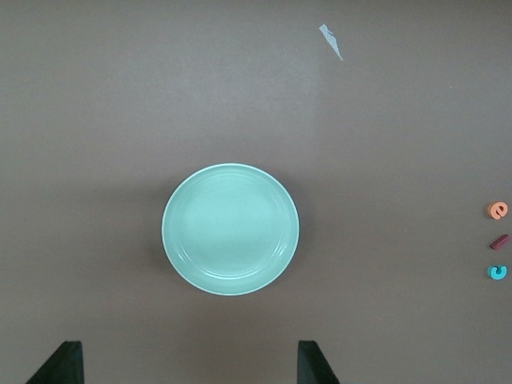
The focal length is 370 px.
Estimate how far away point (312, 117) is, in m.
0.518
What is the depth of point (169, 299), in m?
0.577
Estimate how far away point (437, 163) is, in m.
0.533
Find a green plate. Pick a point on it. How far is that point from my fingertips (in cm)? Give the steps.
Where the fingertips would meet: pixel (191, 349), depth: about 16.4 cm
Green plate: pixel (231, 221), depth: about 54.3 cm
Ahead = object depth - fingertip depth = 54.3 - 16.4 = 37.9 cm
Right of the fingertips: about 3.6 cm
Down from the fingertips: about -4.7 cm
Total distance = sqrt(ahead^2 + right^2 + down^2) = sqrt(37.9^2 + 3.6^2 + (-4.7)^2) = 38.4 cm
